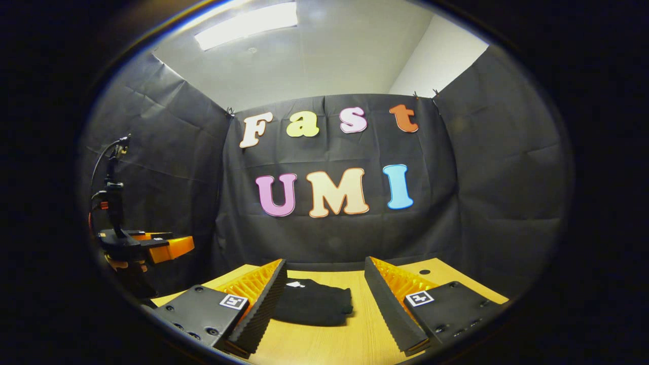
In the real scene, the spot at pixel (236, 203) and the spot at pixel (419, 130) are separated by 139.4 cm, point to point.
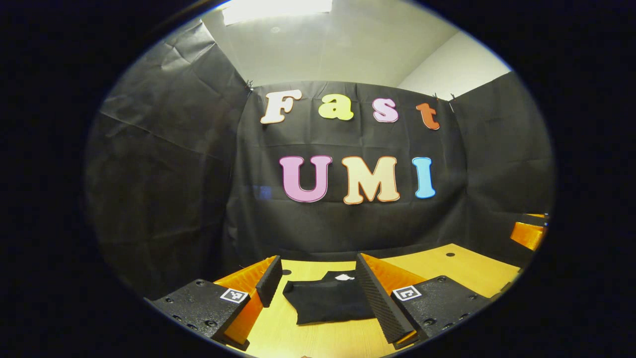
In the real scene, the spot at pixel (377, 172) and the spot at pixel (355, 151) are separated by 19.2 cm, point to point.
